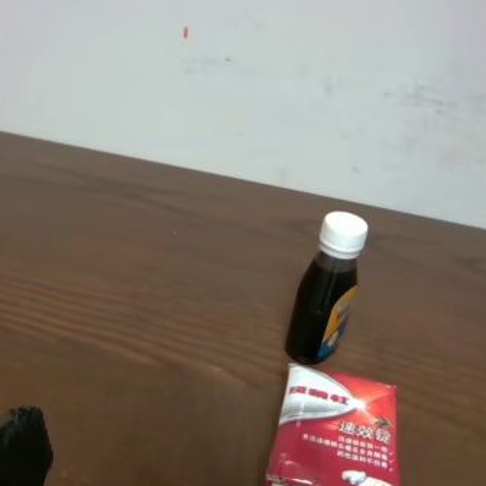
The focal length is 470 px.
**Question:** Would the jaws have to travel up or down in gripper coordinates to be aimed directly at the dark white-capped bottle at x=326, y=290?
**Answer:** down

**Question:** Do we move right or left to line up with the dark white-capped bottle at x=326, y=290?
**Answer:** right

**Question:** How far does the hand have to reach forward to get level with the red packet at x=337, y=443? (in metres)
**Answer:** 0.113 m

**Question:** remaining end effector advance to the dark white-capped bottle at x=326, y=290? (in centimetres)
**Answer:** 20.9 cm

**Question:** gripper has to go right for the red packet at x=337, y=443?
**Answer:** yes

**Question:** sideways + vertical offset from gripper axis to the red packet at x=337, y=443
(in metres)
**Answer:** right 0.041 m, down 0.126 m

